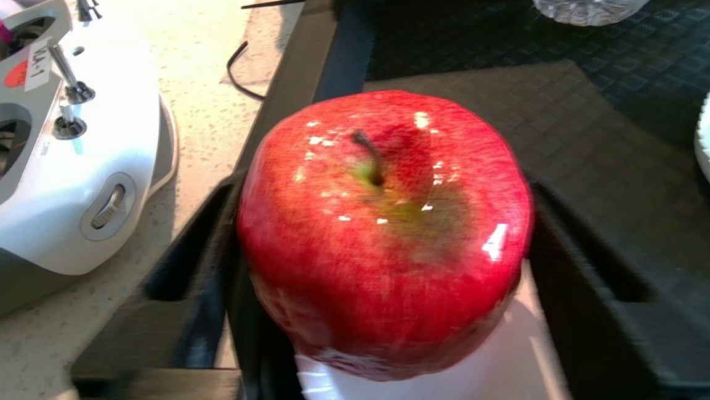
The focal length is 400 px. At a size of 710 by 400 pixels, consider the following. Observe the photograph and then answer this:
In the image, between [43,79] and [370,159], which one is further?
[43,79]

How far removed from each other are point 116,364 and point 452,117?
8.3cm

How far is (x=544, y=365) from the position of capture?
13.1cm

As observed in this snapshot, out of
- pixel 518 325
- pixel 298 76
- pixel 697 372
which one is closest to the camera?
pixel 697 372

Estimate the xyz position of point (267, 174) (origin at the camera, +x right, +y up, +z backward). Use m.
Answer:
(-0.019, 0.006, -0.085)

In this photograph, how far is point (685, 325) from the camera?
0.07 m

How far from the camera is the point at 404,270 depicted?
7.3 centimetres

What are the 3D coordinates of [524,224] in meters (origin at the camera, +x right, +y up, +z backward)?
(0.036, -0.005, -0.085)

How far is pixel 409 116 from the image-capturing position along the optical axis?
9.4cm

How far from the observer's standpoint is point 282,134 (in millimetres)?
92

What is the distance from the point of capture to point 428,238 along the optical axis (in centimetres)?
7.7

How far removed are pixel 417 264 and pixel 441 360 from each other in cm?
2.2

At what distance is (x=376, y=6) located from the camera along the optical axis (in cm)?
25.9

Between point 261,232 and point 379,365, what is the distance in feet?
0.12

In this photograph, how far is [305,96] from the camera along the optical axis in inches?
7.39

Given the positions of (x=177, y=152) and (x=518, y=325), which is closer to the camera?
(x=518, y=325)

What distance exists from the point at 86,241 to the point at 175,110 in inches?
4.54

